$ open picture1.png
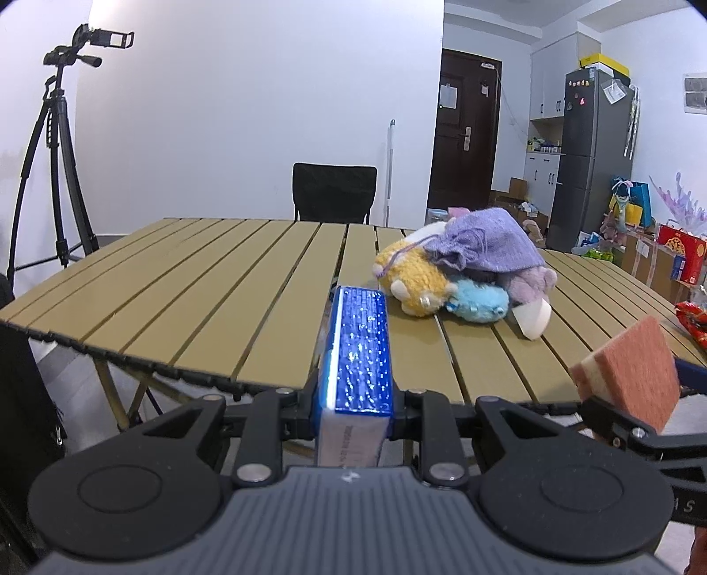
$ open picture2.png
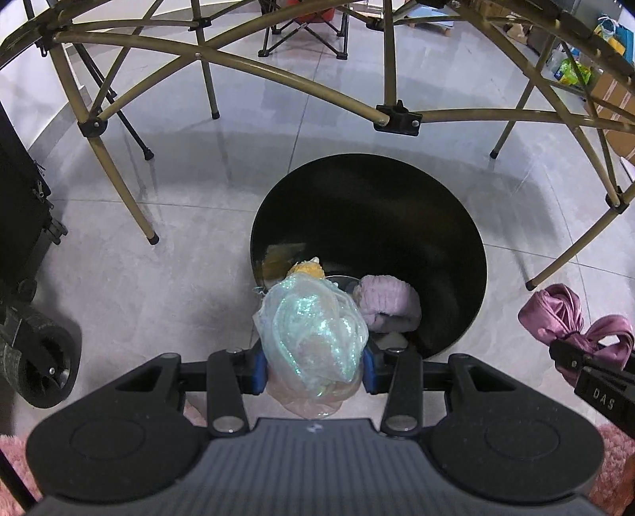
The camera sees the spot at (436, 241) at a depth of 1.1 ft.
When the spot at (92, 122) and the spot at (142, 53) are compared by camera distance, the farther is the spot at (142, 53).
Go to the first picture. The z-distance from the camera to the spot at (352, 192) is 4.4 ft.
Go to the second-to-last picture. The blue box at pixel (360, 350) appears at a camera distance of 0.4 ft.
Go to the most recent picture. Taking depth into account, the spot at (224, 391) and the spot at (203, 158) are 2.3 ft apart.
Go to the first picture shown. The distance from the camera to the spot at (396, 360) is 0.9 ft.
